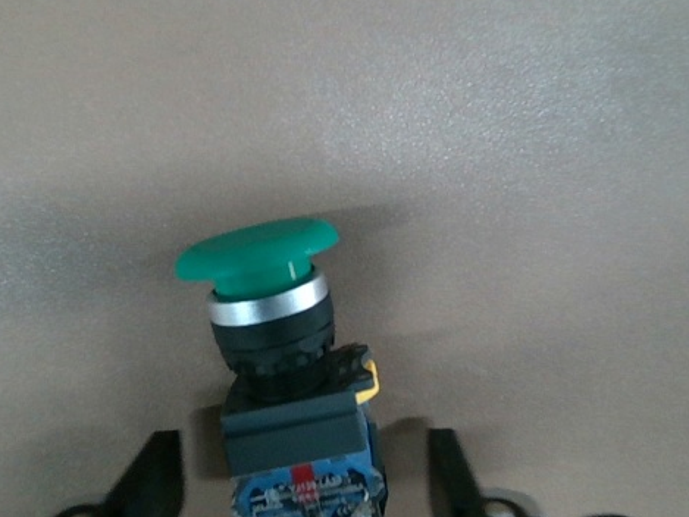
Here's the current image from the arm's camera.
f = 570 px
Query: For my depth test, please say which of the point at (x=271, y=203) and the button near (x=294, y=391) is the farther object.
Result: point at (x=271, y=203)
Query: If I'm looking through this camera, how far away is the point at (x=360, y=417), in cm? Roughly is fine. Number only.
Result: 13
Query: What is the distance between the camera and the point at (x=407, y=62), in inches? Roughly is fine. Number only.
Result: 6
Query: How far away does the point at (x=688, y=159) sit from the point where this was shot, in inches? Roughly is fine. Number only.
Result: 6
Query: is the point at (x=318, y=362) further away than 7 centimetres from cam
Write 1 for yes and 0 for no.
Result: 1
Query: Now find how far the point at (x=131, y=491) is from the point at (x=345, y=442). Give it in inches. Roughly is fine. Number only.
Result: 2
